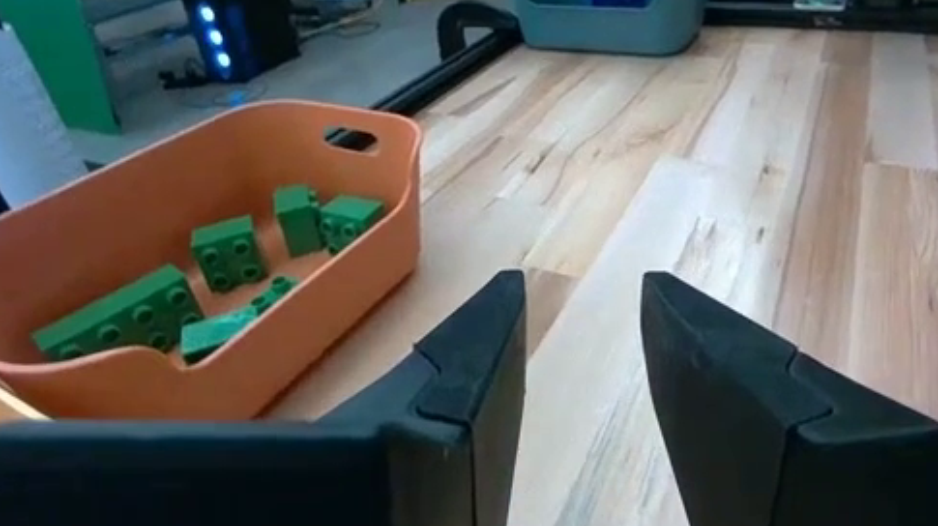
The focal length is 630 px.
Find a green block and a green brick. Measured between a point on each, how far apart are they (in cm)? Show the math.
Green block: pixel (225, 240), depth ≈ 34.1 cm
Green brick: pixel (351, 213), depth ≈ 35.0 cm
Difference across the image ≈ 6.8 cm
Depth difference = 35.0 - 34.1 = 0.9 cm
Distance = sqrt(difference across the image^2 + depth difference^2) = sqrt(6.8^2 + 0.9^2) = 6.9 cm
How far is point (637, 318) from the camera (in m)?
0.307
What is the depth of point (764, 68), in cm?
57.7
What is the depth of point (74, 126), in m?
3.180
